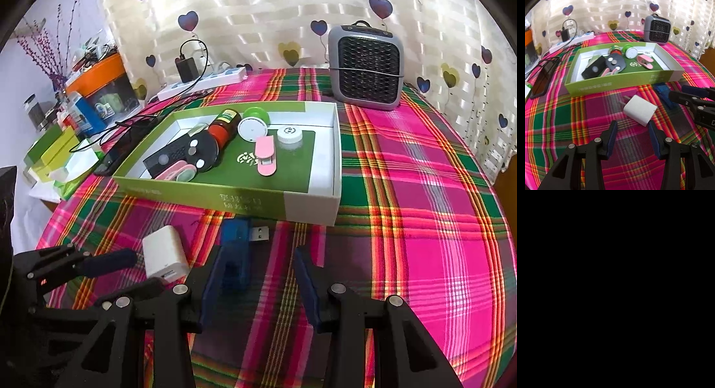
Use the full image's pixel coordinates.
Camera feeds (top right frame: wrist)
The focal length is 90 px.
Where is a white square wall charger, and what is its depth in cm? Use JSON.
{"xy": [640, 111], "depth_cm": 12.1}
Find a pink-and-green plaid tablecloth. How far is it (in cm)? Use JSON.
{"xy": [559, 116], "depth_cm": 11.9}
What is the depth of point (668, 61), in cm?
21.7
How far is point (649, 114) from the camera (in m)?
0.119
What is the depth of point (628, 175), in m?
0.086
